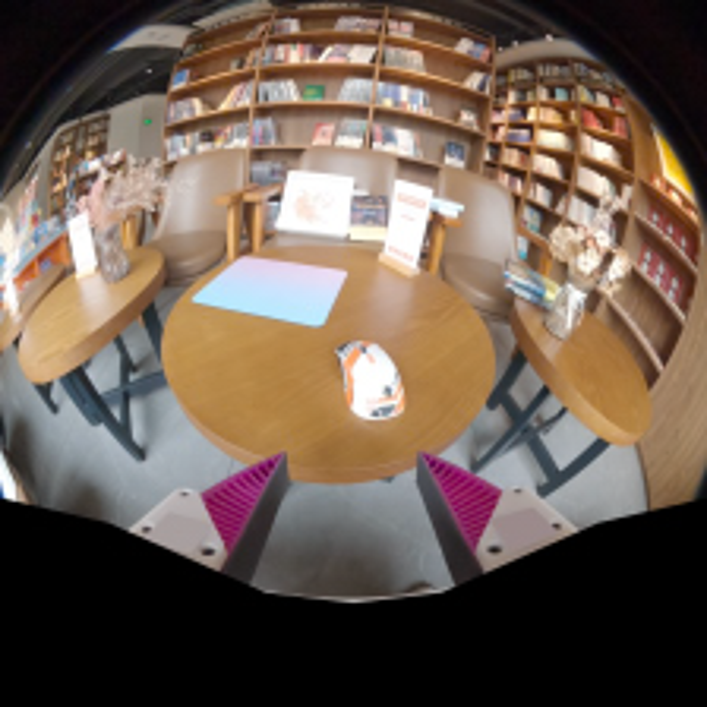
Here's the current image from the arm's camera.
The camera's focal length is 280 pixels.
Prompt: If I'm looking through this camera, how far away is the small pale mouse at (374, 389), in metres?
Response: Approx. 0.306 metres.

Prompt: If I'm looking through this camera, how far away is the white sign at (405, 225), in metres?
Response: Approx. 0.573 metres.

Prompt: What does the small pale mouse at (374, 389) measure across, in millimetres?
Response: Approx. 63 millimetres.

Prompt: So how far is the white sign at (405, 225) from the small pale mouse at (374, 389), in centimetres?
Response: Approx. 43.4 centimetres.

